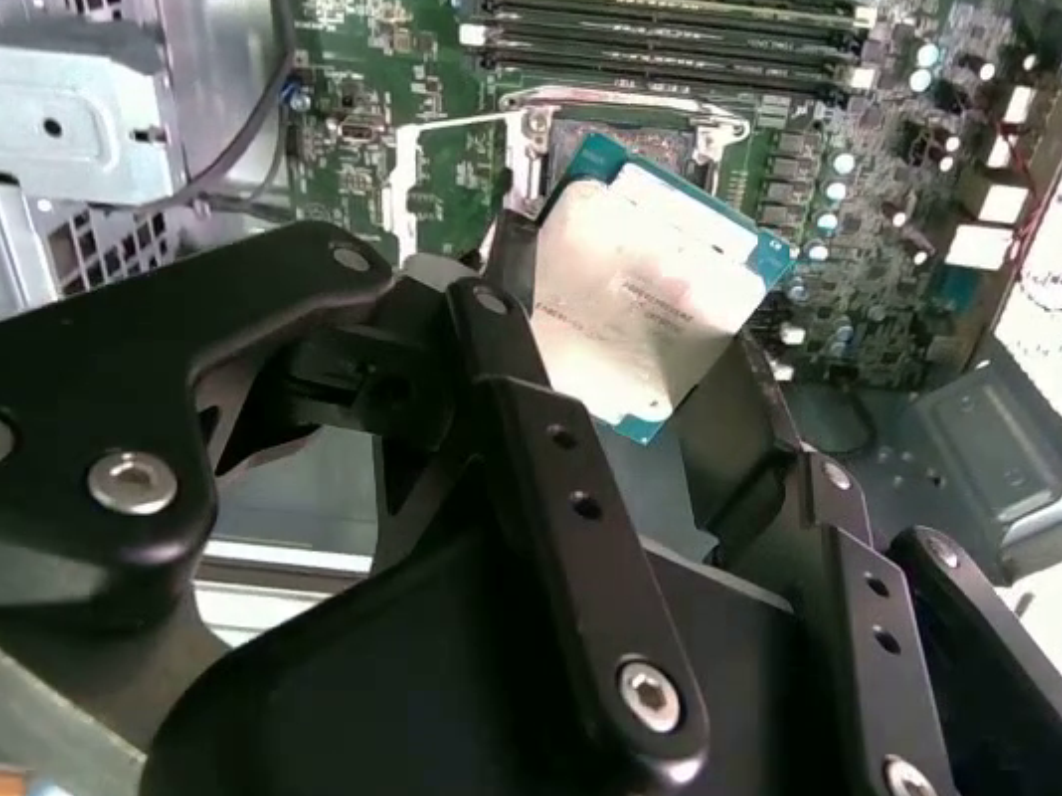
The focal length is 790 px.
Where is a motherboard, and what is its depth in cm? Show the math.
Location: (798, 52)
Edges: (289, 141), (995, 141)
Span in pixels = 995 − 289 = 706 px
True span ≈ 29.0 cm
Distance = focal length × true span ÷ span in pixels = 790 × 29.0 ÷ 706 = 32.5 cm
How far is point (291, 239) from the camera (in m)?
0.106
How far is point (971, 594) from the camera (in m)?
0.108
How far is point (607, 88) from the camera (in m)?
0.317
